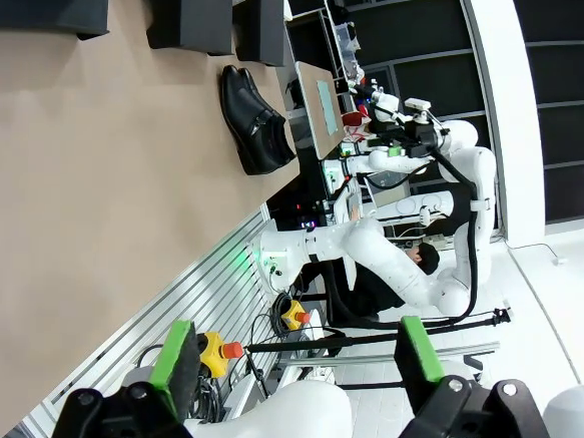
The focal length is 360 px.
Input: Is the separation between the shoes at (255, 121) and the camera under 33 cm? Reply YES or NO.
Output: NO
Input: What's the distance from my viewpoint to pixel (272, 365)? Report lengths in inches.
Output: 44.0 in
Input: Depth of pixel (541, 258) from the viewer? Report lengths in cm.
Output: 316.6 cm
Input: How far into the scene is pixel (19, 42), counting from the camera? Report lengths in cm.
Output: 30.1 cm
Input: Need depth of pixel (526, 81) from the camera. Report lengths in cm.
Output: 315.2 cm
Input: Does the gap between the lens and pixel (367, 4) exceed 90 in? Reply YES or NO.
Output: YES
